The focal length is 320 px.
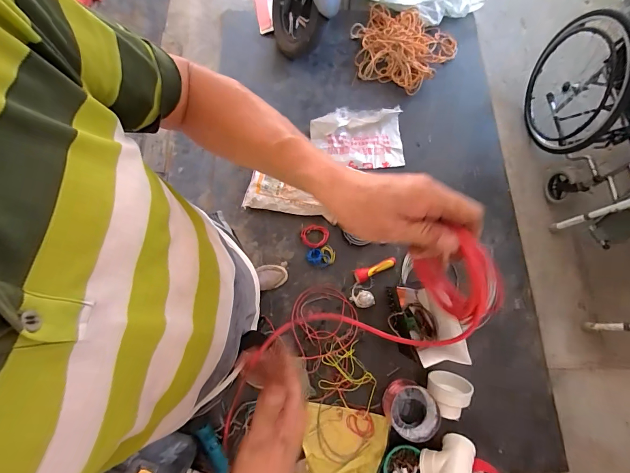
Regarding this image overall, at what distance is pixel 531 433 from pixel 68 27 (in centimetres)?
165.8

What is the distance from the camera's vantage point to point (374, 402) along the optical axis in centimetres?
131.4

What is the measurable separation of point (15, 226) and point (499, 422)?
61.97 inches

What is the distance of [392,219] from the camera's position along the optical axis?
26.6 centimetres

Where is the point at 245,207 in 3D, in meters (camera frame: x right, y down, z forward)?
(-0.326, -0.135, 1.520)

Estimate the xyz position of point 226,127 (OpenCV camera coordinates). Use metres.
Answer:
(-0.099, -0.122, 0.360)

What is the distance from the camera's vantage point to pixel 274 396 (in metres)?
0.29

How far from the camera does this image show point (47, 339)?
188 mm

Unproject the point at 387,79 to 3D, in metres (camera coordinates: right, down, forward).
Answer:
(0.387, -0.840, 1.721)

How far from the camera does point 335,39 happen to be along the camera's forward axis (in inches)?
71.80

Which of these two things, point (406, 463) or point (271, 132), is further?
point (406, 463)

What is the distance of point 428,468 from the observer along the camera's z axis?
3.886 ft

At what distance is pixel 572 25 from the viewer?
1.41 meters

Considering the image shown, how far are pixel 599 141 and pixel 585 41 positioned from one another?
44.1 centimetres

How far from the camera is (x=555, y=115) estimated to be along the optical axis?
62.80 inches

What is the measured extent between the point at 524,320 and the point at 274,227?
1185 millimetres

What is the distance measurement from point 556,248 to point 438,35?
50.47 inches

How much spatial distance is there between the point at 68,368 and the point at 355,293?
1269 mm

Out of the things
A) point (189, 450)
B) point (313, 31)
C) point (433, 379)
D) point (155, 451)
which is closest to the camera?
point (155, 451)

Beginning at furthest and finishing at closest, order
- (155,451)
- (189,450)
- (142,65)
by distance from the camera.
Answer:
(189,450)
(155,451)
(142,65)

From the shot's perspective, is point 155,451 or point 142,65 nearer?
point 142,65

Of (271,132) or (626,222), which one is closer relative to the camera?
(271,132)

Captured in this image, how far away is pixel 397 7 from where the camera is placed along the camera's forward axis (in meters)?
1.77
